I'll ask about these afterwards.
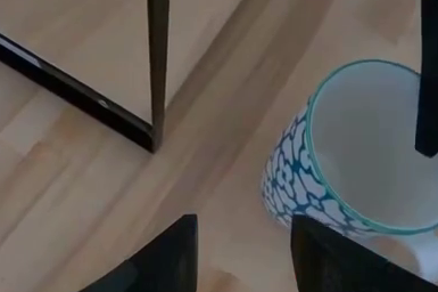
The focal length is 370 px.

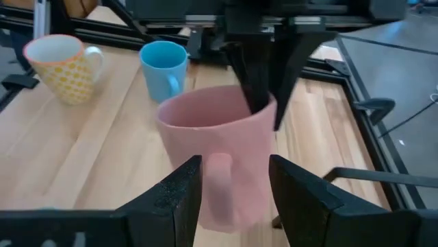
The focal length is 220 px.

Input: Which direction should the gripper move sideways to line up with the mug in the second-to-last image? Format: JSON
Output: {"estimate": "right"}
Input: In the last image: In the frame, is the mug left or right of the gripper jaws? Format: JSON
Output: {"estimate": "left"}
